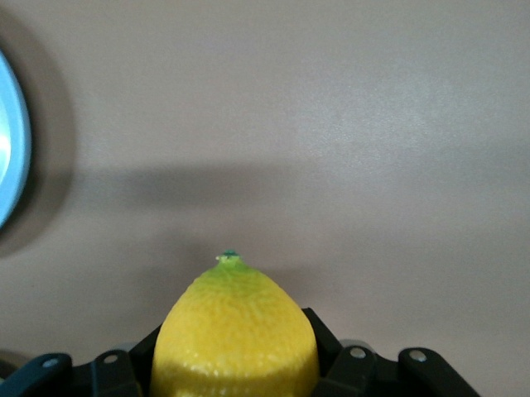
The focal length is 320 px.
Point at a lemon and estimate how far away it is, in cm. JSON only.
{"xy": [236, 338], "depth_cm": 9.3}
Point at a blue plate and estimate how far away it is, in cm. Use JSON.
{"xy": [15, 134], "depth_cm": 20.9}
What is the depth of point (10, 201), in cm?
21.3
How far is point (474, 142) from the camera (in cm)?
21.8
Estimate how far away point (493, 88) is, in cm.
21.2
